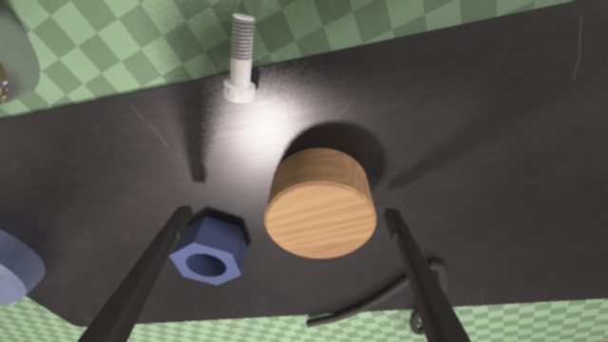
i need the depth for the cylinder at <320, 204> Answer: 0.11 meters
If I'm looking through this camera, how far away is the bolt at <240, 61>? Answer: 0.10 meters
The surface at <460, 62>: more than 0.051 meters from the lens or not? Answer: yes
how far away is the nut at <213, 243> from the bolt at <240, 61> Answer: 0.10 meters
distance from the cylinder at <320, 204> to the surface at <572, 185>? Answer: 0.14 meters
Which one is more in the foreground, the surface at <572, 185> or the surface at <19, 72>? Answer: the surface at <19, 72>
